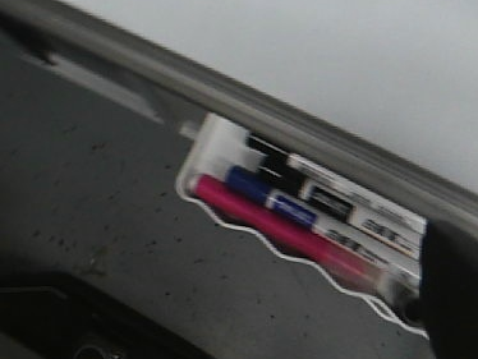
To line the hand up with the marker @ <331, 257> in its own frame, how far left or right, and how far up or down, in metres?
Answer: 0.084 to the right; 0.157 down
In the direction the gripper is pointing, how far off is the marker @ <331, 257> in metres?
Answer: 0.228
